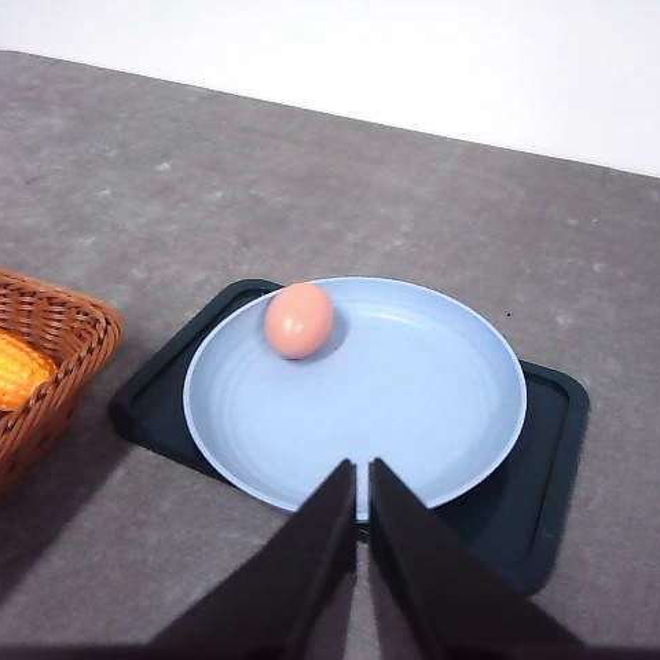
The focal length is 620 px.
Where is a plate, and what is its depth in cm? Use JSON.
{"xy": [413, 384], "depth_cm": 39.7}
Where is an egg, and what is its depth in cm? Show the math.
Pixel: (300, 310)
Opposite edges: (299, 283), (299, 358)
Apparent span = 358 - 283 = 75 px
Physical span ~ 5.0 cm
Depth = focal length * physical span / apparent span = 620 * 5.0 / 75 = 41.3 cm
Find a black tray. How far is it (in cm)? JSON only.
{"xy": [508, 521], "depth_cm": 33.0}
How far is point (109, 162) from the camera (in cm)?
63.3
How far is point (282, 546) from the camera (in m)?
0.087
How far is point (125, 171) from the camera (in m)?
0.621
